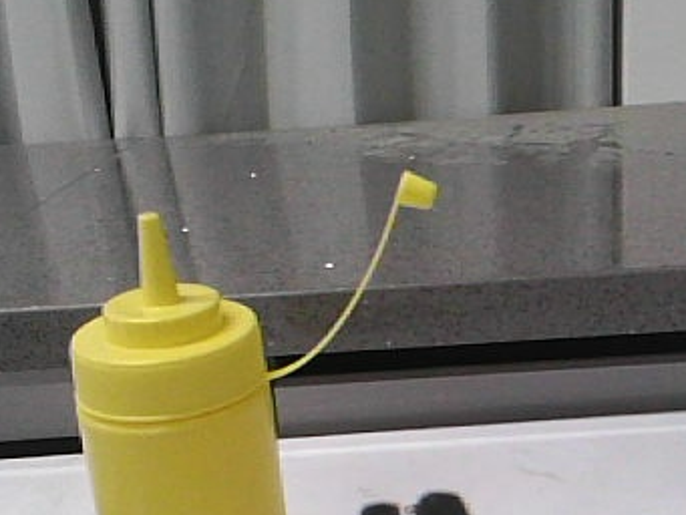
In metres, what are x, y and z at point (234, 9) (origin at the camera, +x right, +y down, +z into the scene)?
(-0.129, -0.297, 1.217)

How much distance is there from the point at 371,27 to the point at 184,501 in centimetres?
95.1

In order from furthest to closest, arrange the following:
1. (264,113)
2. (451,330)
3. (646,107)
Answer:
(264,113)
(646,107)
(451,330)

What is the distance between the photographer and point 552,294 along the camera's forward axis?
57.5 centimetres

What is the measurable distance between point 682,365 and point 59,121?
0.858m

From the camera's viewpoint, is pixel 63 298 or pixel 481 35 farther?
pixel 481 35

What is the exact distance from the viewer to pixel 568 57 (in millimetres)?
1173

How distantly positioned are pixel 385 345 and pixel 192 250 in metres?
0.171

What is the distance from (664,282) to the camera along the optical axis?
571mm

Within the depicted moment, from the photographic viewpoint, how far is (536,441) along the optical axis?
574 millimetres

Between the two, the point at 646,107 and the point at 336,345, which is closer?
the point at 336,345

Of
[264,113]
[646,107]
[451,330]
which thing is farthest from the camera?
[264,113]

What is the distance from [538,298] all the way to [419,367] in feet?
0.291

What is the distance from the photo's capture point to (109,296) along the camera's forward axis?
1.957 ft

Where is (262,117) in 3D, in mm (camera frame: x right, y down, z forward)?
(-100, -175, 1265)

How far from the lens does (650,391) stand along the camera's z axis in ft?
1.961

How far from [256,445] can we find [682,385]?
1.178ft

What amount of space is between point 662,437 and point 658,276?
9.4cm

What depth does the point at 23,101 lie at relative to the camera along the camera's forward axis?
1.221 m

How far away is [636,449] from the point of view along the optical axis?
21.87 inches

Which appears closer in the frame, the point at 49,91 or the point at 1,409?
the point at 1,409

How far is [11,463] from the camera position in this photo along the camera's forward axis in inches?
24.09

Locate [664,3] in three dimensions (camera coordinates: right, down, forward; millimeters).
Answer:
(371, -293, 1138)
